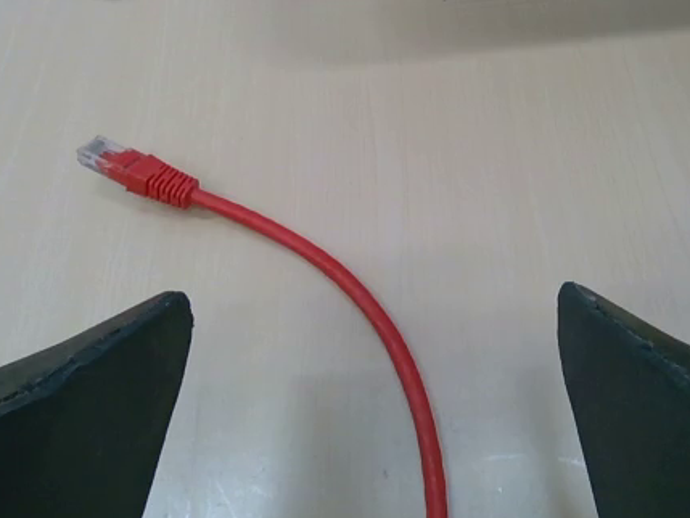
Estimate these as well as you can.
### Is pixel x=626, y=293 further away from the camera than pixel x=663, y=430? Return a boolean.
true

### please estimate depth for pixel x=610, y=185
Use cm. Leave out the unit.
21.0

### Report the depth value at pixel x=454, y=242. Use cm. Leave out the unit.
21.1

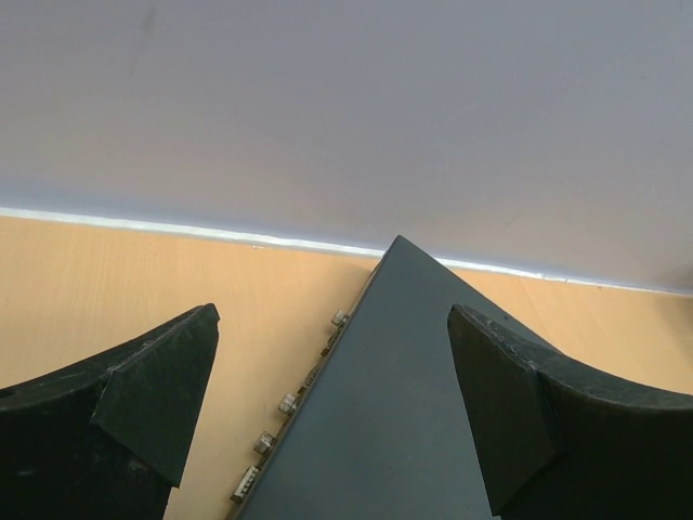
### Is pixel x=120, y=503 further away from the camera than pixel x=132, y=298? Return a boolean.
false

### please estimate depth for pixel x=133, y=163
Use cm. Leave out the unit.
23.8

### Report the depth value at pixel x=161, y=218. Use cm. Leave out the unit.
27.3

